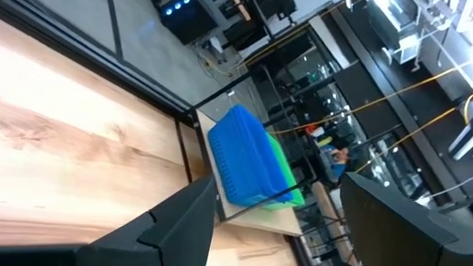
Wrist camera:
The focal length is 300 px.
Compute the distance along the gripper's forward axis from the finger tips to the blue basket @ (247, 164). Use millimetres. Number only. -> 292
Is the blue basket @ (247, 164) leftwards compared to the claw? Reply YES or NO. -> YES.
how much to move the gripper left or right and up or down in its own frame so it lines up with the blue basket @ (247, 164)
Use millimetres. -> 17 to the left / 130 down
